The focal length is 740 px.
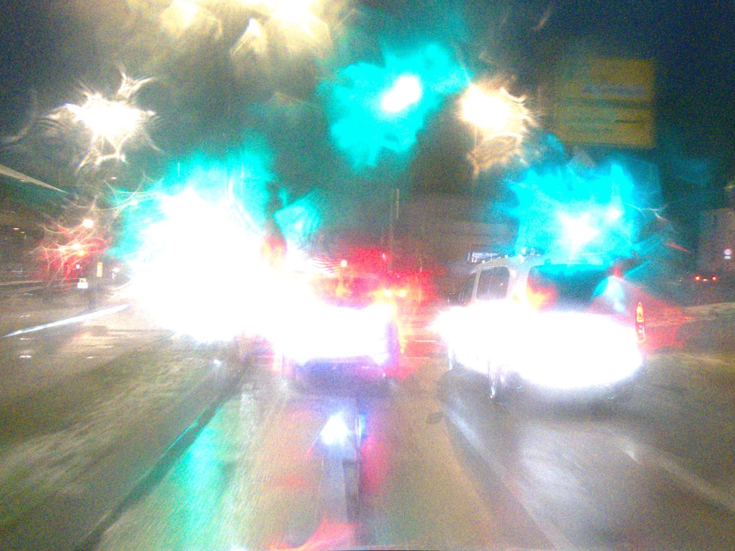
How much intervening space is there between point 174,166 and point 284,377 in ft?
79.7

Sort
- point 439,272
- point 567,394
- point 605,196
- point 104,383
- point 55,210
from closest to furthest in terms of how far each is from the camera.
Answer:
point 567,394 → point 104,383 → point 605,196 → point 55,210 → point 439,272

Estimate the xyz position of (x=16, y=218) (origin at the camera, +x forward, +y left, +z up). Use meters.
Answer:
(26.05, 12.19, 1.88)

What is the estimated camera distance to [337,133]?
5913 centimetres

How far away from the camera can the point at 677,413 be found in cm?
827

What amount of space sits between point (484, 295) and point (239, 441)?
442 centimetres

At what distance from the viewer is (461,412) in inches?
336

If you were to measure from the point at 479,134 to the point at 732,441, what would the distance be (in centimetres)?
1100

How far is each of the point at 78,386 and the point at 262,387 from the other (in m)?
2.32

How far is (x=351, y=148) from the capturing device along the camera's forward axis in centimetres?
5920

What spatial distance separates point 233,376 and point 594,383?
545 cm

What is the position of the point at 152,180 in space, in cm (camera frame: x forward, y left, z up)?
(3220, 927, 389)

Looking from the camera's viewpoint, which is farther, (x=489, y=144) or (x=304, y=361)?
(x=489, y=144)

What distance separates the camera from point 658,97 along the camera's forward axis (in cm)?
1664

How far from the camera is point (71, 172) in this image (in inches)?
1250

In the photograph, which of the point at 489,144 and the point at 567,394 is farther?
the point at 489,144

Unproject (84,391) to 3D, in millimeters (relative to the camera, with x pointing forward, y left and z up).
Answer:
(8990, 3397, -1332)

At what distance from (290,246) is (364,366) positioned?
59.4 metres

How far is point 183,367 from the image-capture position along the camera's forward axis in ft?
37.2

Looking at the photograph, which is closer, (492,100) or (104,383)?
(104,383)

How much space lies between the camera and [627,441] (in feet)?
23.9

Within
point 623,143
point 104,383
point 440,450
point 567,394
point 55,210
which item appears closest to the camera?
point 440,450

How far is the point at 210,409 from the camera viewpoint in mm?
8574
